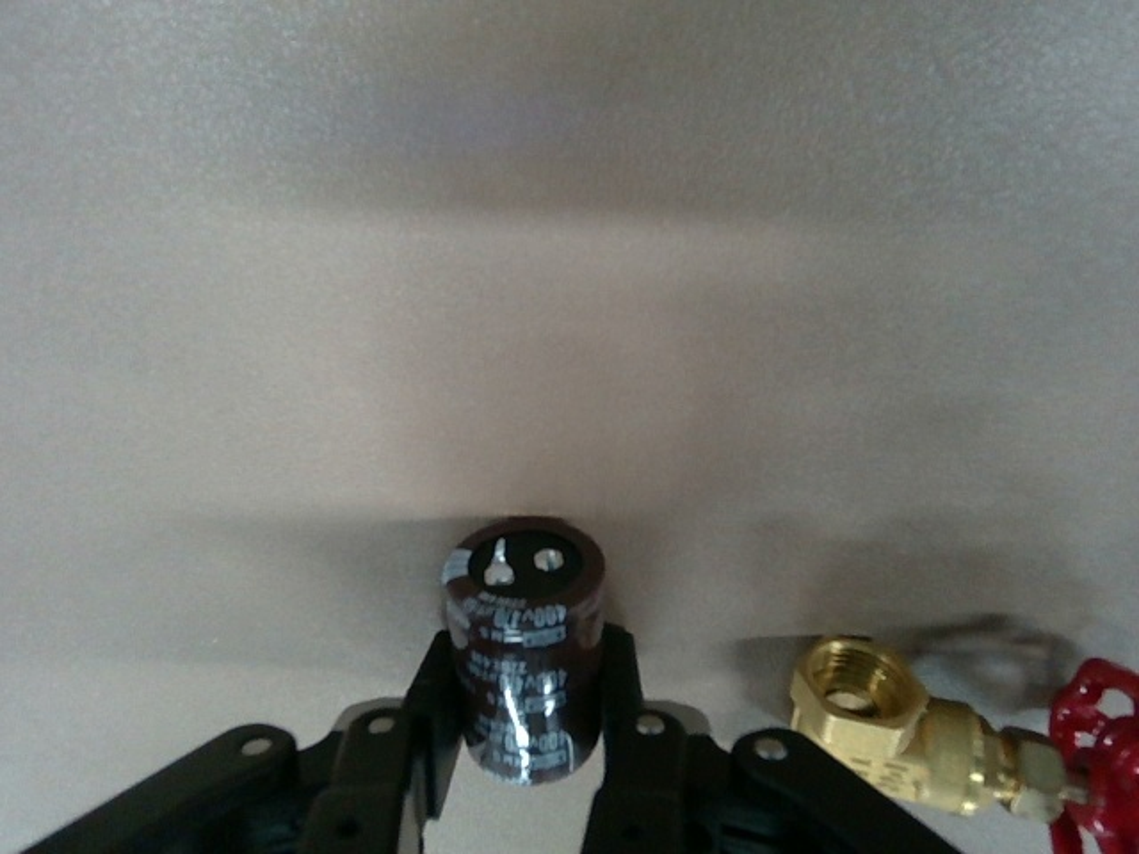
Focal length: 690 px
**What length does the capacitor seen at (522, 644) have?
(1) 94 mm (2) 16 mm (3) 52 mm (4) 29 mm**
3

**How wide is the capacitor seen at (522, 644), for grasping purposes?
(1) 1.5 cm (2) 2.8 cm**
2

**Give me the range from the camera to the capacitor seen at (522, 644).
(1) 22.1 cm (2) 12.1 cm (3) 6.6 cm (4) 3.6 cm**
2

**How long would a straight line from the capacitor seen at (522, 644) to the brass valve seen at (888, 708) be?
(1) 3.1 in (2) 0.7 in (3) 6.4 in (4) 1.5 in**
1

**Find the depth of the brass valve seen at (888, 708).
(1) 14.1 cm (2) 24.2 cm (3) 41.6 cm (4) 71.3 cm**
1

